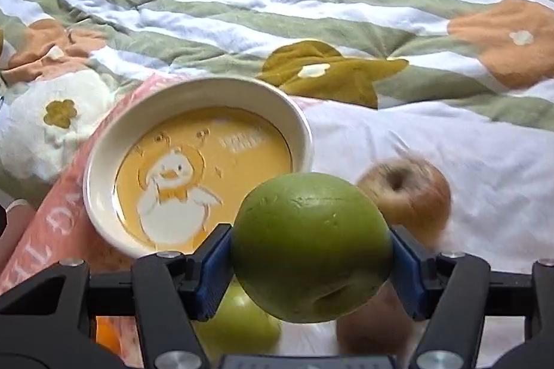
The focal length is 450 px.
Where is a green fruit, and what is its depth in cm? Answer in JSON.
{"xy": [309, 239], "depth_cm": 11.2}
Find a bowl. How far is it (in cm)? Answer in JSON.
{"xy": [266, 102], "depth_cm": 41.9}
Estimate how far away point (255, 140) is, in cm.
41.0
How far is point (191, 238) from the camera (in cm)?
34.4
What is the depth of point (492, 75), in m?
0.722
